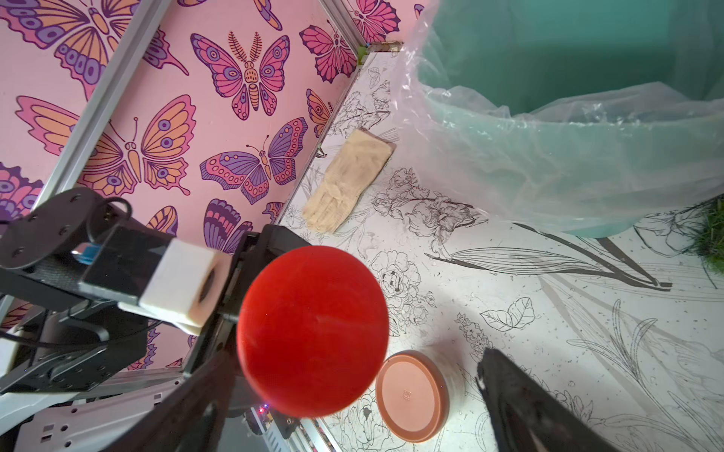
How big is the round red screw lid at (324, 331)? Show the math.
Physical size ≈ 5.9 cm
Endpoints: (236, 331), (388, 331)
Apparent size = 388 - 236 = 152 px
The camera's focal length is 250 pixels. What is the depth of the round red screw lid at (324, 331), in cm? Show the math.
Depth = focal length · physical size / apparent size = 250 · 5.9 / 152 = 9.7 cm
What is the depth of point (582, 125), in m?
0.139
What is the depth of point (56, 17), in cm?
38.1
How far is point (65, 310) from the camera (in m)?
0.177
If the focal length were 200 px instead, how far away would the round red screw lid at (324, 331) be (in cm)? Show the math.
Depth = focal length · physical size / apparent size = 200 · 5.9 / 152 = 7.8 cm
